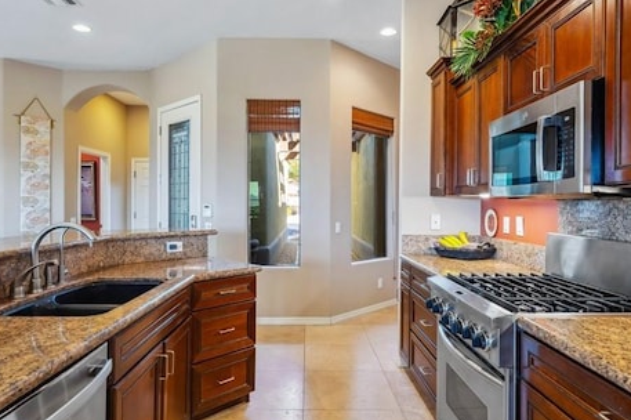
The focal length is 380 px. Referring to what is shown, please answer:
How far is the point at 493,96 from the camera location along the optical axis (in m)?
2.34

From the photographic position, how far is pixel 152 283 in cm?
213

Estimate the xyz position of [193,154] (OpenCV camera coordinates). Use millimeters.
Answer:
(-1421, -655, 4465)

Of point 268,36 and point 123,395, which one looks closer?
point 123,395

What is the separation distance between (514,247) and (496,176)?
70 cm

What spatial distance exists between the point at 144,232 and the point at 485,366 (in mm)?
2225

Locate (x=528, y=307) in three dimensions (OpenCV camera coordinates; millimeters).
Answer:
(829, 379, 1510)

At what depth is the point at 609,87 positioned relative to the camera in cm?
143

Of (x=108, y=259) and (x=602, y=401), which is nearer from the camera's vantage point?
(x=602, y=401)

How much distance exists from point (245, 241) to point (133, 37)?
2.60 metres

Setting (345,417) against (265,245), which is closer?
(345,417)

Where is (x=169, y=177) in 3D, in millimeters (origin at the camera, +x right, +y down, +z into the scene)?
(-1863, -415, 4865)

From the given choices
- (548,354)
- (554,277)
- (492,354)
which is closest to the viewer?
(548,354)

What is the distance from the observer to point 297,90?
4.21 m

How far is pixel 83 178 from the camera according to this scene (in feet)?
22.4

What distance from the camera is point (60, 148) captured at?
209 inches

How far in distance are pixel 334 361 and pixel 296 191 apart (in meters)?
1.86

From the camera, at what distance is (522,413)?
1410 millimetres

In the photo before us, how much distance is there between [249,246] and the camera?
4.26 meters

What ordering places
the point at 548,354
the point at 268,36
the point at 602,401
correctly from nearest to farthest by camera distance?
the point at 602,401
the point at 548,354
the point at 268,36

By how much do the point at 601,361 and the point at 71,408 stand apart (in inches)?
57.5

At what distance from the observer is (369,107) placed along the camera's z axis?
4.63 meters

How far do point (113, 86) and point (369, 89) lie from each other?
3565 mm
